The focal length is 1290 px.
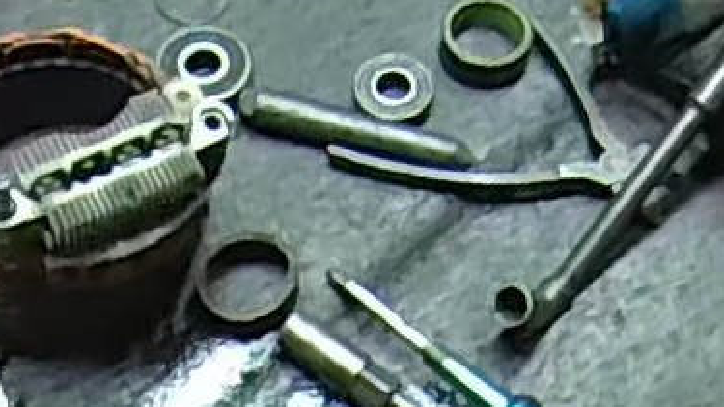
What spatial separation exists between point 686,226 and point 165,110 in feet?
0.761

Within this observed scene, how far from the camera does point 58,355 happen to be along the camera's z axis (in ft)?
1.660

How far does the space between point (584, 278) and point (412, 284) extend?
7.2cm

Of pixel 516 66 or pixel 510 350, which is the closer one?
pixel 510 350

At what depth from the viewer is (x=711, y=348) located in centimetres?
51.8

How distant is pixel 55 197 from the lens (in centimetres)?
42.4

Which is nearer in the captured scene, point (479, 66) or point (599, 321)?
point (599, 321)

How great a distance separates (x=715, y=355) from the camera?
1.693ft

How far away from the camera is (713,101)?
1.707 feet

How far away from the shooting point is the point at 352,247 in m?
0.538

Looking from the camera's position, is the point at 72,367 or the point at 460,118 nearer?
the point at 72,367

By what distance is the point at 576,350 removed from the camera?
0.518 meters

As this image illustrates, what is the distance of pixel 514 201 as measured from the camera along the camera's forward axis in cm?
55.6

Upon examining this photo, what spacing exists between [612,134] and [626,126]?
13mm

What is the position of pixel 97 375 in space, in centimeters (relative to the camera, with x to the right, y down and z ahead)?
(-10.2, 6.6, 50.9)

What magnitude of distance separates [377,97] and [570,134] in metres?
0.089

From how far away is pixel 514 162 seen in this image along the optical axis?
567 millimetres

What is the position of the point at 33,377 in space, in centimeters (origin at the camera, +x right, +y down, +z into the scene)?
(-12.6, 6.7, 51.1)

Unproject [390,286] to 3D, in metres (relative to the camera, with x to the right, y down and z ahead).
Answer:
(0.012, 0.035, 0.539)

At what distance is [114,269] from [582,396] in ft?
0.618
